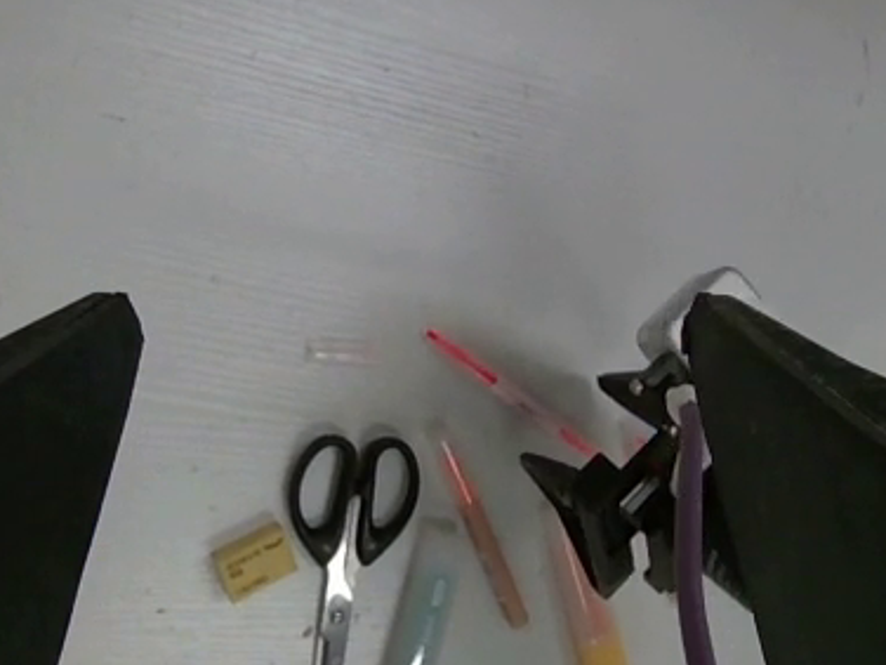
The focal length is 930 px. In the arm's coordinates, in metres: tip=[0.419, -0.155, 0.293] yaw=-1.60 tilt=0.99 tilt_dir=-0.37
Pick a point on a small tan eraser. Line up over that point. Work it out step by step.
Small tan eraser: at (255, 562)
Spot straight below the gripper: (145, 265)
Error right in the image ≈ 0.046 m
Error up in the image ≈ -0.135 m
Image right, in the arm's axes = (cos(yaw), sin(yaw)) = (cos(-1.60), sin(-1.60)) = (-0.029, -1.000)
Image up, in the arm's axes = (-sin(yaw), cos(yaw)) = (1.000, -0.029)
Move = error right × image right + error up × image up = 0.046 × (-0.029, -1.000) + (-0.135) × (1.000, -0.029) = (-0.136, -0.042) m
Target = tip + move = (0.419, -0.155) + (-0.136, -0.042) = (0.283, -0.197) m
Length of the move = √((-0.136)² + (-0.042)²) = 0.142 m
Lined up already (within 0.02 m)? 0.142 ≥ 0.02, so no
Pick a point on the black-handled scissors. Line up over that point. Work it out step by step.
Black-handled scissors: at (349, 538)
Spot straight below the gripper: (145, 265)
Error right in the image ≈ 0.094 m
Error up in the image ≈ -0.133 m
Image right, in the arm's axes = (cos(yaw), sin(yaw)) = (cos(-1.60), sin(-1.60)) = (-0.029, -1.000)
Image up, in the arm's axes = (-sin(yaw), cos(yaw)) = (1.000, -0.029)
Move = error right × image right + error up × image up = 0.094 × (-0.029, -1.000) + (-0.133) × (1.000, -0.029) = (-0.136, -0.090) m
Target = tip + move = (0.419, -0.155) + (-0.136, -0.090) = (0.283, -0.245) m
Length of the move = √((-0.136)² + (-0.090)²) = 0.163 m
Lined up already (within 0.02 m)? 0.163 ≥ 0.02, so no
